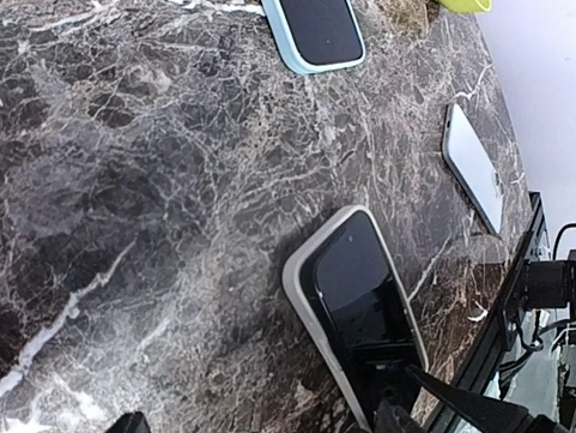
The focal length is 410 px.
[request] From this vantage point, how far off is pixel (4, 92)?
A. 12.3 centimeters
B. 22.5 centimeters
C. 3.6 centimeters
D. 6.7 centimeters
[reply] A
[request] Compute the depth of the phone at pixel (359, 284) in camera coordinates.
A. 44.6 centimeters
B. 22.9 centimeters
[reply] B
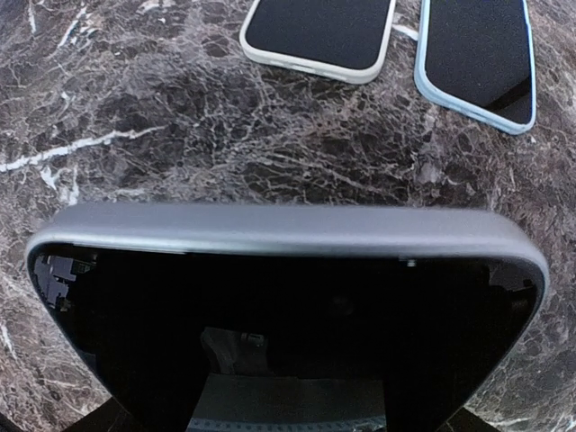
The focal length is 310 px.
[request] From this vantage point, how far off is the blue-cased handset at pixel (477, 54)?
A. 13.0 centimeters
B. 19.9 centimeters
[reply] A
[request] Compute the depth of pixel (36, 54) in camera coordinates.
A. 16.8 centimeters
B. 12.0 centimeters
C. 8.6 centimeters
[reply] A
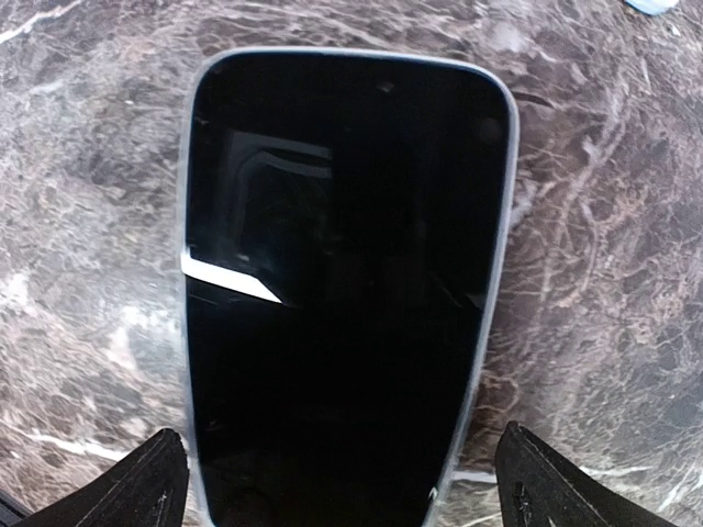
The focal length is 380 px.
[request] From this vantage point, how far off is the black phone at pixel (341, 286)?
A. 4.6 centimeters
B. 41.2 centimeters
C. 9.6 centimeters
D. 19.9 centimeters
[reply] C
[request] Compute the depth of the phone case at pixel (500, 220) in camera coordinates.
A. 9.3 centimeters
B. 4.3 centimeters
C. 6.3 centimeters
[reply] A
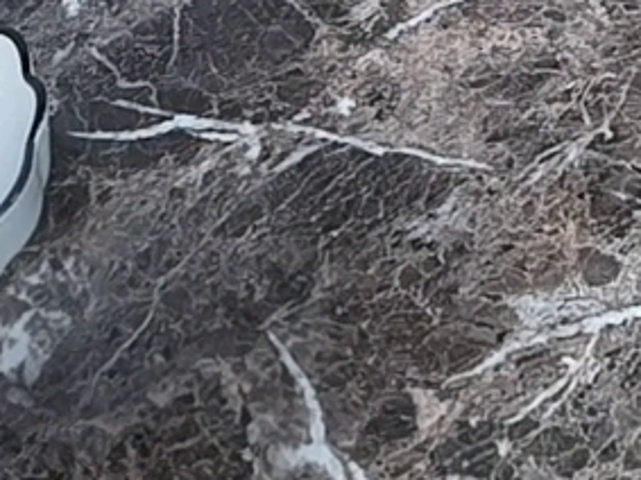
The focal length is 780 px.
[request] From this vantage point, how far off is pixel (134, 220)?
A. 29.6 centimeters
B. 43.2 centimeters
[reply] A
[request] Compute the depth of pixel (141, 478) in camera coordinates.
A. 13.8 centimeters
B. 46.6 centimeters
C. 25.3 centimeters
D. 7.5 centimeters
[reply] C
